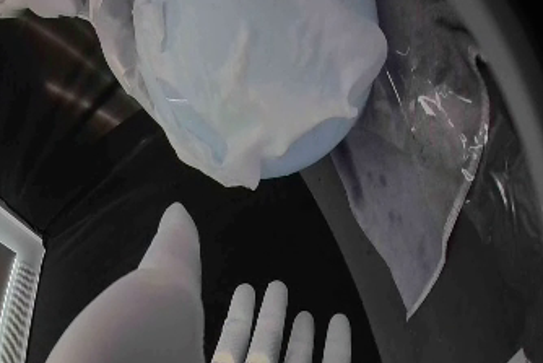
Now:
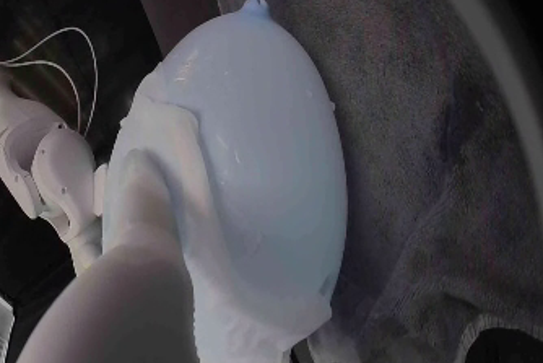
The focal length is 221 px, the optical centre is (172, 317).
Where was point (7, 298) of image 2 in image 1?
[37, 231]
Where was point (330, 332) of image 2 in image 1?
[371, 173]
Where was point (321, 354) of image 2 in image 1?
[363, 206]
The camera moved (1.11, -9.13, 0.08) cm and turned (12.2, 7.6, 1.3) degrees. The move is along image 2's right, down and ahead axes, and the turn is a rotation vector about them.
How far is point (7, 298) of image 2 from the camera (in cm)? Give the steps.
In image 1: (37, 231)
Lens distortion: too large to triangulate
Depth ≈ 152.6 cm
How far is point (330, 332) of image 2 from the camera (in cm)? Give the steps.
In image 1: (371, 173)
Lens distortion: too large to triangulate
Depth ≈ 18.2 cm
